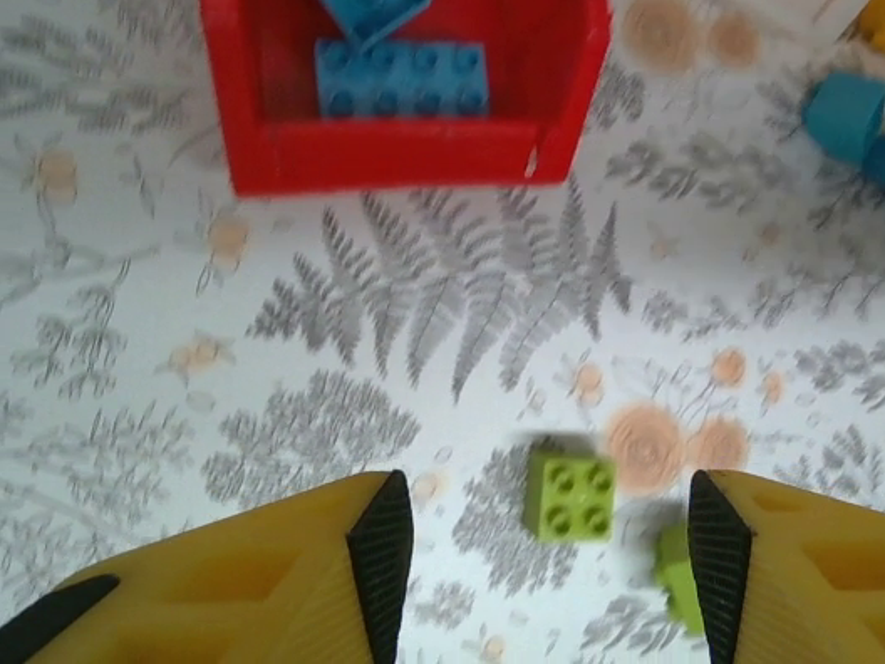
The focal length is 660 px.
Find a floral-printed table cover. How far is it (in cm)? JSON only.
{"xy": [713, 302], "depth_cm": 31.0}
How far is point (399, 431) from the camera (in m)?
0.255
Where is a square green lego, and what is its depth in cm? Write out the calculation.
Pixel: (569, 487)
Edge pixels: (566, 540), (573, 454)
Size in pixels = sqrt((573 - 566)^2 + (540 - 454)^2) = 86 px
Physical size: about 3.2 cm
Depth = focal length * physical size / size in pixels = 660 * 3.2 / 86 = 24.6 cm
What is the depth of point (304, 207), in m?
0.249
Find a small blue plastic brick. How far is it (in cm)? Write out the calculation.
Pixel: (404, 77)
Edge pixels: (317, 78), (486, 78)
Size in pixels = 486 - 317 = 169 px
Physical size: about 6.3 cm
Depth = focal length * physical size / size in pixels = 660 * 6.3 / 169 = 24.6 cm
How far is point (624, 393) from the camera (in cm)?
28.9
